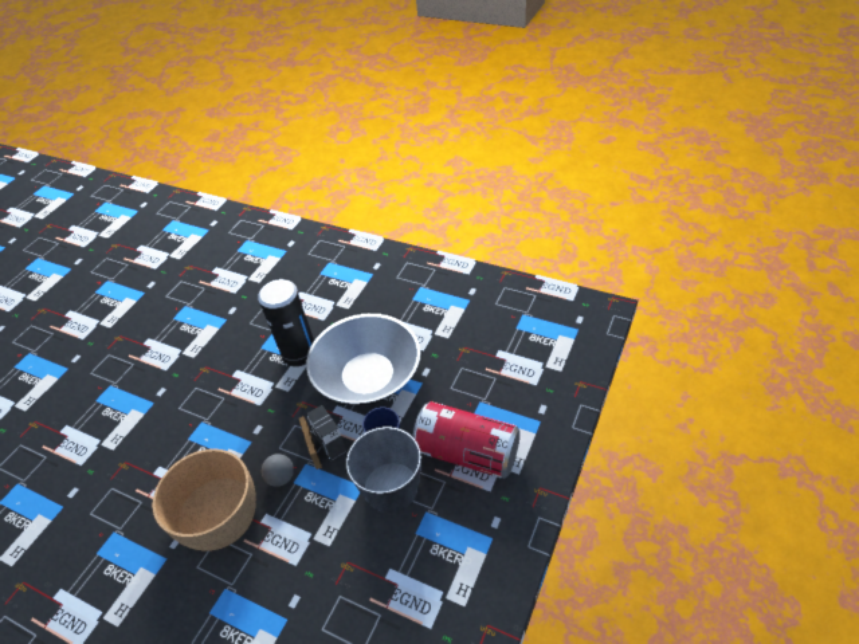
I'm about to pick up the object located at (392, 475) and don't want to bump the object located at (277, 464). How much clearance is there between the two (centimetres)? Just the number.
8.6
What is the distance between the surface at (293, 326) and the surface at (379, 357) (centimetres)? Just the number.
13.6
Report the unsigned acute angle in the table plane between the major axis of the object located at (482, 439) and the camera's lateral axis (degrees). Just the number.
22
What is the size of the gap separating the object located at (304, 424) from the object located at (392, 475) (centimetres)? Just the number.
5.7
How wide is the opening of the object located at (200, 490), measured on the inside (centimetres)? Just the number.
10.6
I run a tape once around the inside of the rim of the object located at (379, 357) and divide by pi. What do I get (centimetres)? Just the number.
15.3
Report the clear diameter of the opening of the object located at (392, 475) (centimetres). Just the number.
8.4
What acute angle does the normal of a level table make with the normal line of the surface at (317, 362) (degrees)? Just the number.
45
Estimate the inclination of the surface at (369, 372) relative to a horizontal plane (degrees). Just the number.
0
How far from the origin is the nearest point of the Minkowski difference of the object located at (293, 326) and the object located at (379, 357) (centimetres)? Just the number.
0.8
